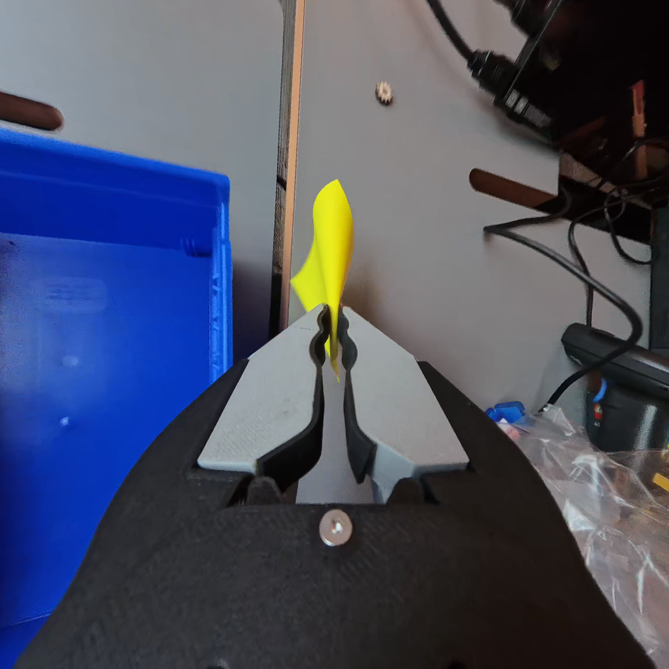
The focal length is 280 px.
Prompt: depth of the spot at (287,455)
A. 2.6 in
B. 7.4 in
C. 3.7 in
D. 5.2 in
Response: A

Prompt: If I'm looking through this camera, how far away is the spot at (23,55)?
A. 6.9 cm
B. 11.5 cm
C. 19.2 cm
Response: C

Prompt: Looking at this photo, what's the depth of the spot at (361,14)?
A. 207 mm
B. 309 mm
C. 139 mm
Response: A

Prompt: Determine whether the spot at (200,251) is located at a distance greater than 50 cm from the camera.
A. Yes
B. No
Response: B

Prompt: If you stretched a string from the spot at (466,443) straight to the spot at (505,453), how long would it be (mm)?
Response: 9 mm

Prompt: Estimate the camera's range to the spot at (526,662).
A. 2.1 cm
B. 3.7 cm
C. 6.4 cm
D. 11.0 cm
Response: B

